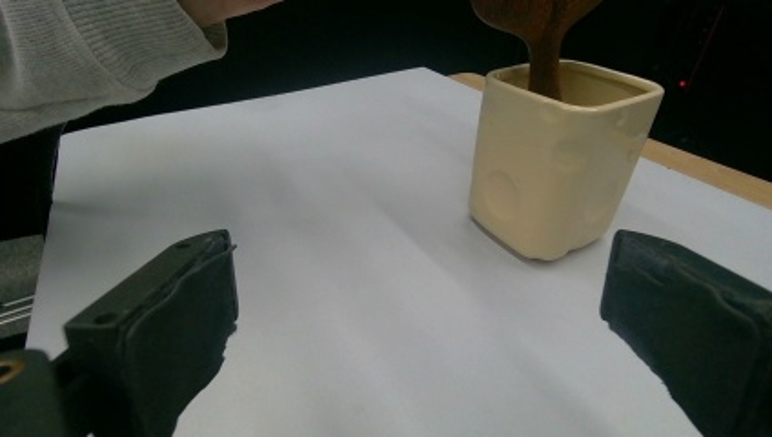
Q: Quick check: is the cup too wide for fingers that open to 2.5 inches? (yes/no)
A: yes
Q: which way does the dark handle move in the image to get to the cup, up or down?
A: down
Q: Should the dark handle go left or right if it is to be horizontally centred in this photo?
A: left
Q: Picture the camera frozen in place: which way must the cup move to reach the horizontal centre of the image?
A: left
